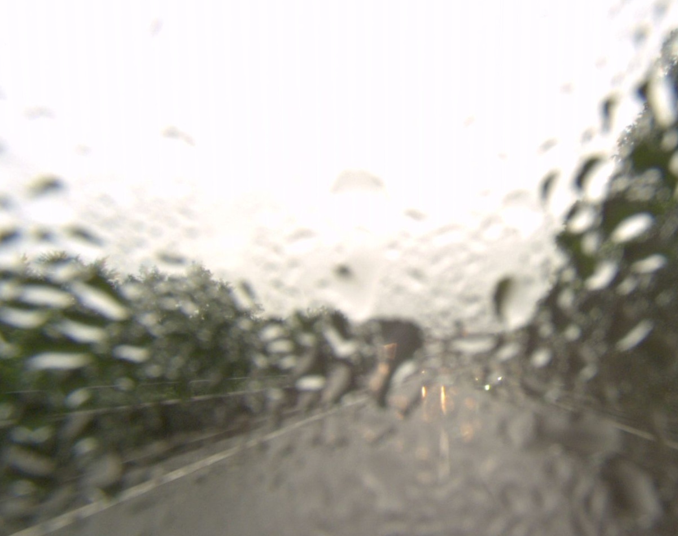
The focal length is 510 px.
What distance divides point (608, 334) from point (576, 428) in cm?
862

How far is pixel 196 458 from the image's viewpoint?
9.53 m

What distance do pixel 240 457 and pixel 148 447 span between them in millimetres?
1646

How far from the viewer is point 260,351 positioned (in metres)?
39.9

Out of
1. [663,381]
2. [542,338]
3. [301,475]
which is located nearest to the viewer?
[301,475]

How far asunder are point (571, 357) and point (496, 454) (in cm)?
1709

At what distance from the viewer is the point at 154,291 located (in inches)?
1432

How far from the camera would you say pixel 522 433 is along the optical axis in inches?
417

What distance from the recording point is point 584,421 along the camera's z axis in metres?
12.6

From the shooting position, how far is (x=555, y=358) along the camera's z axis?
87.3ft

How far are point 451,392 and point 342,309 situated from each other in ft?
150

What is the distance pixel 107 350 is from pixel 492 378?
76.8ft

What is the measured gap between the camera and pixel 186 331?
34.3 m

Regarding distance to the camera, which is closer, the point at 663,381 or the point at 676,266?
the point at 663,381

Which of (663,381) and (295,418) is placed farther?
(295,418)

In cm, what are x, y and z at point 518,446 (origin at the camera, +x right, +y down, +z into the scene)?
(350, 343, 919)

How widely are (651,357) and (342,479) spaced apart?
10.6 m

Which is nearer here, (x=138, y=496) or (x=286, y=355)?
(x=138, y=496)

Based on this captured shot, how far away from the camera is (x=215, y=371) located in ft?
134

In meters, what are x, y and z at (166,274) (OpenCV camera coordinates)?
(-11.26, 0.80, 36.98)

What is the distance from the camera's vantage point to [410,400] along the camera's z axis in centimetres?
209

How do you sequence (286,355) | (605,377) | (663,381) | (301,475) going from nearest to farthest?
(301,475) → (663,381) → (605,377) → (286,355)

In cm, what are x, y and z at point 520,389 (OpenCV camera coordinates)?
(1027, 678, 2718)
